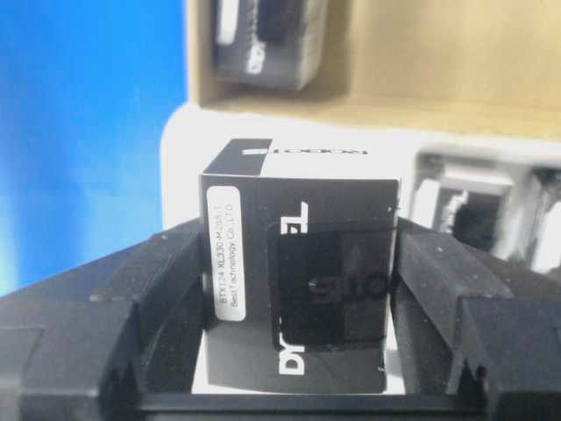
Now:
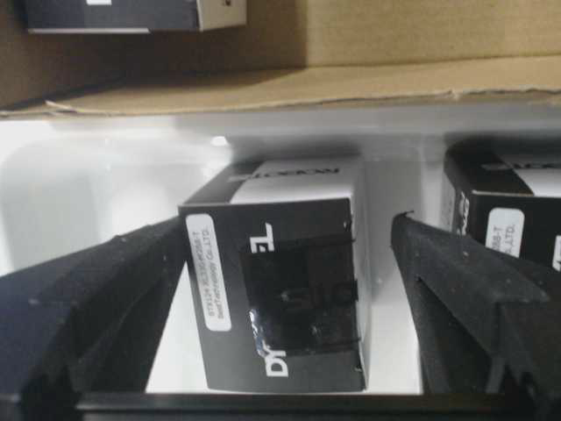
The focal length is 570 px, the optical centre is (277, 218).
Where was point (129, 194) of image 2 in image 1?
hidden
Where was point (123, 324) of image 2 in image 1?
on the gripper
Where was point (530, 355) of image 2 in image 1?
on the gripper
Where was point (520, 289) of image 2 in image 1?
on the gripper
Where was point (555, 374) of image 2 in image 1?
on the gripper
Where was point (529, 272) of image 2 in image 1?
on the gripper
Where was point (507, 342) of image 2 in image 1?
on the gripper
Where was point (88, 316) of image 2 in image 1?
on the gripper
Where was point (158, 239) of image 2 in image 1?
on the gripper
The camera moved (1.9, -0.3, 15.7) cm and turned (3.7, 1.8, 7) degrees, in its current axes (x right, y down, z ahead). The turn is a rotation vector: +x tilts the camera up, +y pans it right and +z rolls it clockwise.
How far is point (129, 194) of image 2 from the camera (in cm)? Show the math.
Match in image 1: hidden, so can't triangulate
Estimated depth ≈ 21.9 cm
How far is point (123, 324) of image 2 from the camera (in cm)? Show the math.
Match in image 1: it moves with the camera, so can't triangulate
Estimated depth ≈ 12.6 cm
